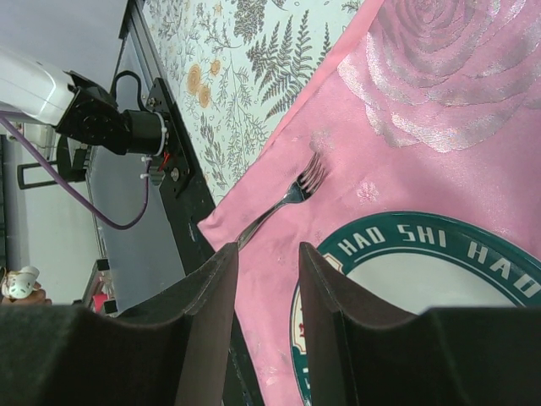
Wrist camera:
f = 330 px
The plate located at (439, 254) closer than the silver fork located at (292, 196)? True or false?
true

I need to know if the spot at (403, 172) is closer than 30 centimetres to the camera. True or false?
true

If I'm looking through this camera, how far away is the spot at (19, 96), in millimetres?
361 millimetres

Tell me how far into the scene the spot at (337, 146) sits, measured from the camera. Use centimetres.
25.0 centimetres

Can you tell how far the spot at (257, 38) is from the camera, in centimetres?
33.4 centimetres

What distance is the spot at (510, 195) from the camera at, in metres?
0.166 metres

